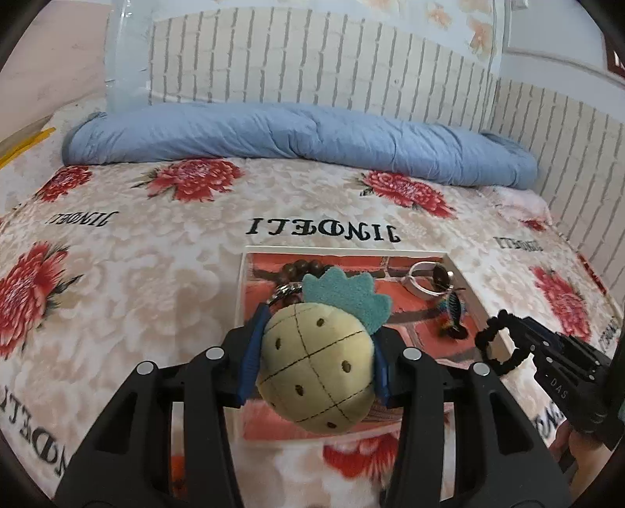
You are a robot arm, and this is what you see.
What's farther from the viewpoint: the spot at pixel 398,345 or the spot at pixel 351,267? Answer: That would be the spot at pixel 351,267.
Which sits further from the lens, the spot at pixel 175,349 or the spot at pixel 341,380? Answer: The spot at pixel 175,349 sits farther back.
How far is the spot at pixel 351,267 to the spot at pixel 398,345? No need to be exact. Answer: Just about 0.26 meters.
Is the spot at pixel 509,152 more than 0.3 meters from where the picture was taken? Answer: yes
